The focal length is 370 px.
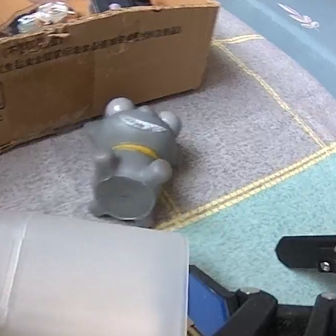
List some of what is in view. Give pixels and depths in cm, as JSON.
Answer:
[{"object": "frosted plastic jar", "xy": [79, 292], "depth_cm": 11.7}]

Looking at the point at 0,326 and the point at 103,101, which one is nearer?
the point at 0,326

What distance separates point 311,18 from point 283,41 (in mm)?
127

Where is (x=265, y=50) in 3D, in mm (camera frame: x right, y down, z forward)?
(106, -121, 369)

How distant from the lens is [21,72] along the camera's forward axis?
180 millimetres

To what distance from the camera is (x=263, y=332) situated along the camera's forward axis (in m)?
0.08

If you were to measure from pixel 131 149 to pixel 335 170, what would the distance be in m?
0.17

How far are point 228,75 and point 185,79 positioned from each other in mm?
67

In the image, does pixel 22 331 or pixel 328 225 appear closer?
pixel 22 331

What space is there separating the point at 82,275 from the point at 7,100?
0.12 metres

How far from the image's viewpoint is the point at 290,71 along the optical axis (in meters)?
0.35

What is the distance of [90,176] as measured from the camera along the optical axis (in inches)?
8.46

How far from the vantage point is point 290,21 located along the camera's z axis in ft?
2.37

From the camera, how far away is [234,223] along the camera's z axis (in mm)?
216

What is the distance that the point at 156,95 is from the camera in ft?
0.86

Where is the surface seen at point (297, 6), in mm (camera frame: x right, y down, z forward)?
(326, -374, 796)

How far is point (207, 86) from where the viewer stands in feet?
0.98

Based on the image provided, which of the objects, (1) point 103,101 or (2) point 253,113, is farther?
(2) point 253,113
